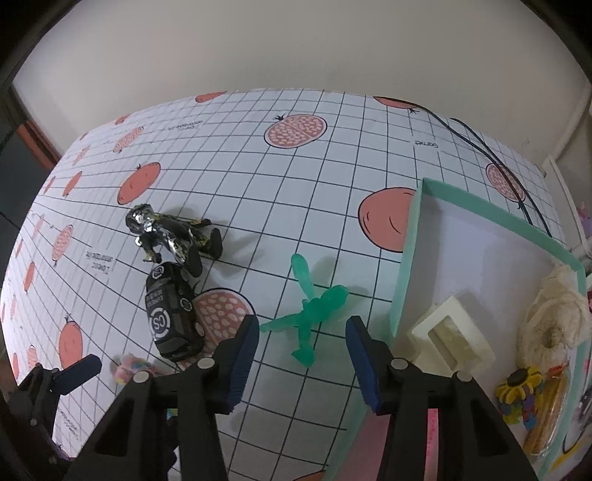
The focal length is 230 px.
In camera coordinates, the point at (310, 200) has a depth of 0.177 metres.
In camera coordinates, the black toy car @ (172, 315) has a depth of 0.121 metres.
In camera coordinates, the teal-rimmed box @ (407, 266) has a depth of 0.124 metres.
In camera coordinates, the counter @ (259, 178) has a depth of 0.192 metres.
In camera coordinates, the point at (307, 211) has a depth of 0.173 metres.
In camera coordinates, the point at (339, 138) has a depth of 0.206 metres.
